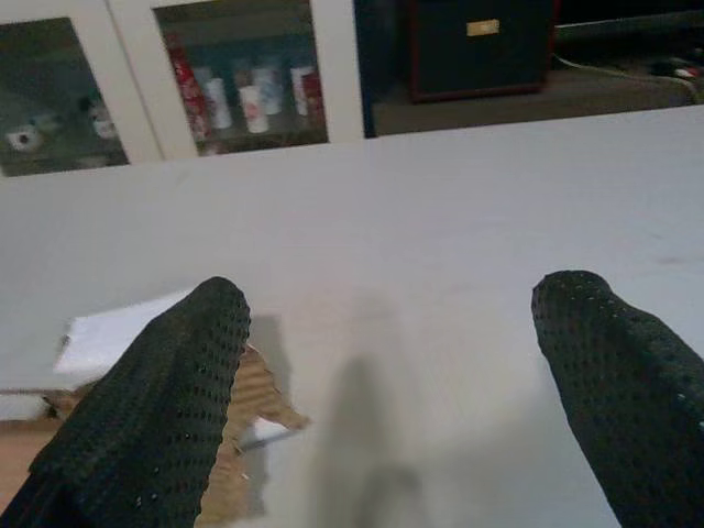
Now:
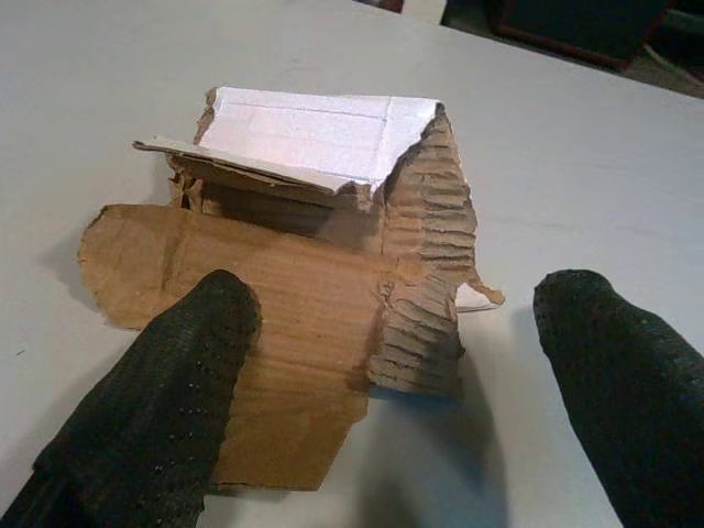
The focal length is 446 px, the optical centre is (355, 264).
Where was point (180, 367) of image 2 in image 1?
on the gripper
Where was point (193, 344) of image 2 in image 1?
on the gripper
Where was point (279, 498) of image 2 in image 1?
out of view
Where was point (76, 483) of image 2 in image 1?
on the gripper
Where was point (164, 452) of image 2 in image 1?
on the gripper
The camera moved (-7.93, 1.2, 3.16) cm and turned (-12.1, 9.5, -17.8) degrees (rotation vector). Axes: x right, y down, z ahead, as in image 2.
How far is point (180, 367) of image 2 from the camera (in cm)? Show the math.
In image 1: it moves with the camera, so can't triangulate
Depth by eye ~ 6.5 cm
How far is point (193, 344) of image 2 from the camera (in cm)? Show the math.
In image 1: it moves with the camera, so can't triangulate
Depth by eye ~ 6.9 cm
